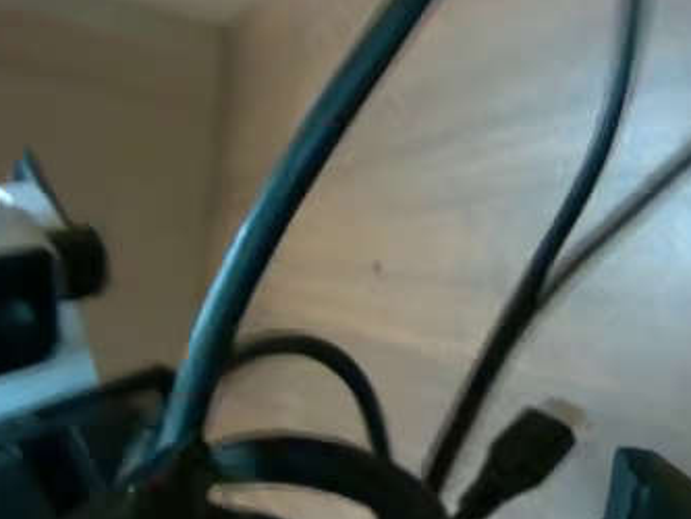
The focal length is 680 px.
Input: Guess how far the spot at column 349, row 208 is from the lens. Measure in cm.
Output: approx. 58.1 cm
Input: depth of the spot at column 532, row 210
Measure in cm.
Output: approx. 37.5 cm
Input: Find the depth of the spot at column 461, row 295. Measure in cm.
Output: approx. 43.0 cm
